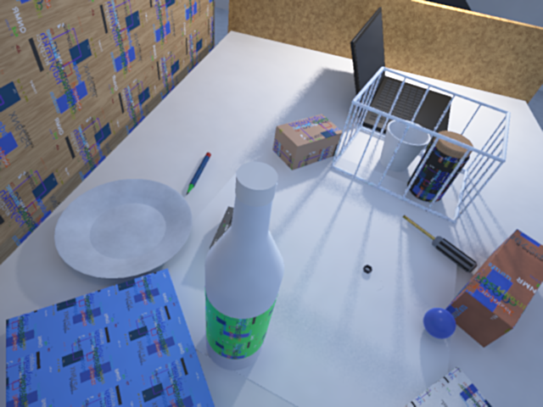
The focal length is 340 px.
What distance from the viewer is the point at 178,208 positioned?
0.59 m

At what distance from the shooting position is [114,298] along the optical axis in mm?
455

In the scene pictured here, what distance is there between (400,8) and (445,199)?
650 millimetres

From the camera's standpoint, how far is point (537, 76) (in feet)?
3.46

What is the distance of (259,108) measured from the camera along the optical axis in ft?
2.86

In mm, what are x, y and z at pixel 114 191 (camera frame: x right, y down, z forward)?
(-274, -21, 595)

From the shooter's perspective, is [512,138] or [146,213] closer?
[146,213]

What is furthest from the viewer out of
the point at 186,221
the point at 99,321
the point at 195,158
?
the point at 195,158

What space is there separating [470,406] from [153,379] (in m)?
0.40

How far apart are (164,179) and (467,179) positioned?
2.111 ft

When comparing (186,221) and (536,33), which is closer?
(186,221)

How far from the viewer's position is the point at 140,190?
1.988ft

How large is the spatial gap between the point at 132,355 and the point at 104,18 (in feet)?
2.02

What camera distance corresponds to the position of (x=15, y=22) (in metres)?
0.49

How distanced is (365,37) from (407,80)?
0.34m

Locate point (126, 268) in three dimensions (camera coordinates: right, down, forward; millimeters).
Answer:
(-211, 95, 498)

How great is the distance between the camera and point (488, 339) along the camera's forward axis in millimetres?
489

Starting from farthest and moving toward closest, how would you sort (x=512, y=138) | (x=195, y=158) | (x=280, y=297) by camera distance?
(x=512, y=138)
(x=195, y=158)
(x=280, y=297)

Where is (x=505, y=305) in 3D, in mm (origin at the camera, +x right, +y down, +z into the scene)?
(325, 142, 475)

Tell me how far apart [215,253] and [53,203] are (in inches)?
20.29

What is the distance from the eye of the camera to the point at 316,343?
18.60 inches

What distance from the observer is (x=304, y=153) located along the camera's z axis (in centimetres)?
70.1
